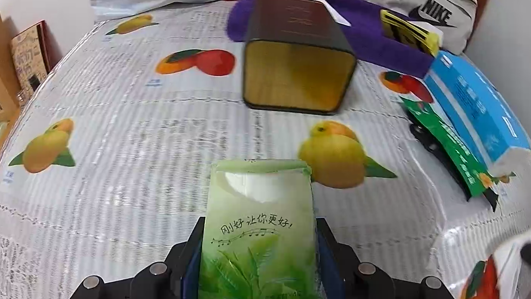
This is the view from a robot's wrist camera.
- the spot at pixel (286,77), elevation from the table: 3.1 centimeters
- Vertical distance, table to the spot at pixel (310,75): 3.6 centimeters
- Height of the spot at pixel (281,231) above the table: 3.2 centimeters
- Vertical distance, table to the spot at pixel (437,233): 0.0 centimeters
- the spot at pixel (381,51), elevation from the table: 2.1 centimeters
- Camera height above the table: 12.7 centimeters
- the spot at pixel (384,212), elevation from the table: 0.0 centimeters
